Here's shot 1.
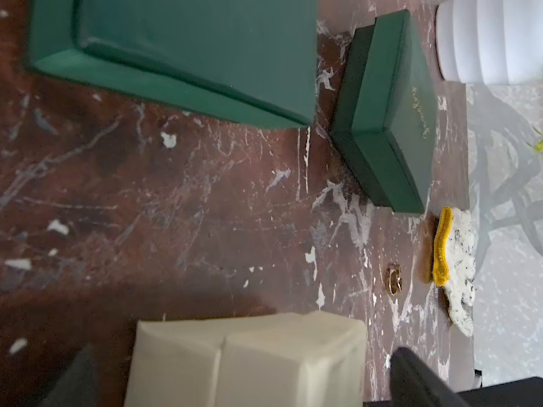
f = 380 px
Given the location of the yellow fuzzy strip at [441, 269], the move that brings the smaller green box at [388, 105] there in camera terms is 0.131 metres to the right, 0.135 metres down and 0.197 metres forward.
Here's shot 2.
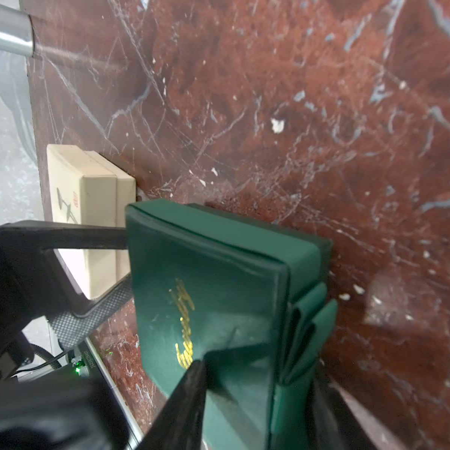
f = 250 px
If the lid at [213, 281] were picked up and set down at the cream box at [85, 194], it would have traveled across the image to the left.
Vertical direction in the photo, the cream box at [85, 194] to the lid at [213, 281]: down.
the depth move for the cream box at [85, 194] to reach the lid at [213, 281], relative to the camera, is closer
